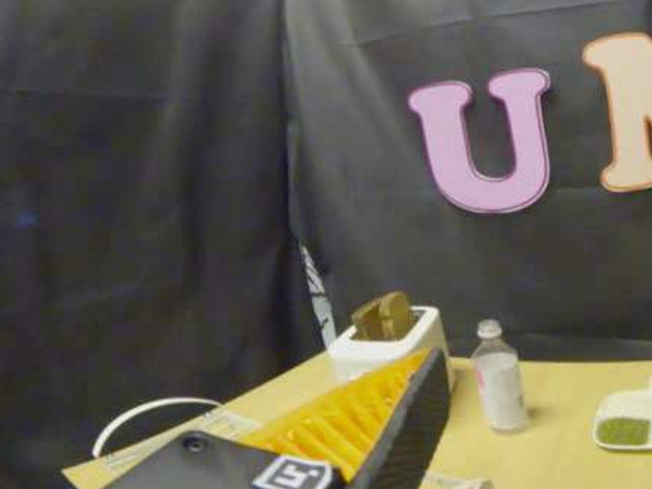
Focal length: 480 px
Input: How much distance lies between the white toaster seen at (386, 339) and pixel (609, 401), point to point?
Output: It comes to 330 mm.
Input: Depth check: which is nearer the camera, the white toaster seen at (386, 339) or the small bottle seen at (500, 375)?
Output: It's the small bottle.
Input: What's the distance to pixel (370, 64) from the camera position?
Output: The depth is 1003 mm.
Input: If you measured from the camera, would pixel (609, 401) or pixel (645, 152) be closer?
Output: It's pixel (609, 401).
Input: what is distance of pixel (188, 226) to the camera
Output: Around 1032 mm.
